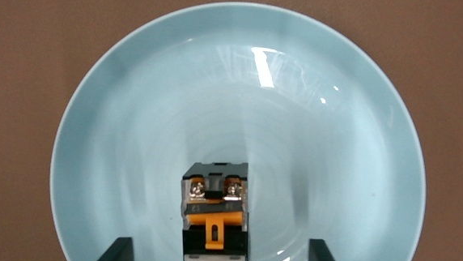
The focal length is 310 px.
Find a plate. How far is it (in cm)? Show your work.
Pixel: (236, 83)
Edges: (51, 166), (423, 166)
Size in the image = 423 - 51 = 372 px
True size ~ 18.2 cm
Distance from the camera = focal length * true size / size in the image = 310 * 18.2 / 372 = 15.2 cm
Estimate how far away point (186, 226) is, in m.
0.142
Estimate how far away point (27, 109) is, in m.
0.176
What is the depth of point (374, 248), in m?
0.164
